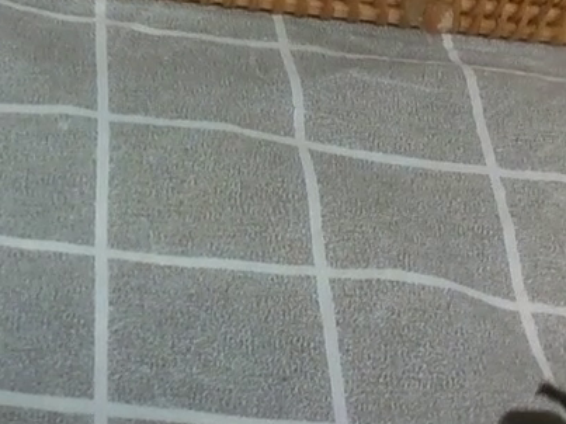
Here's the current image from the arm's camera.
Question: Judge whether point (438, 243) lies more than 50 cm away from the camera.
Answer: no

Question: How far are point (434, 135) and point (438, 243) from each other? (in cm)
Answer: 3.8 cm

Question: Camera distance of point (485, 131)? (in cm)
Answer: 33.4 cm

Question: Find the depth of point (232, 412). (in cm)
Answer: 25.0 cm

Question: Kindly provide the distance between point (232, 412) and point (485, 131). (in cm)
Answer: 11.9 cm

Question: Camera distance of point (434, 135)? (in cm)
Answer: 32.7 cm

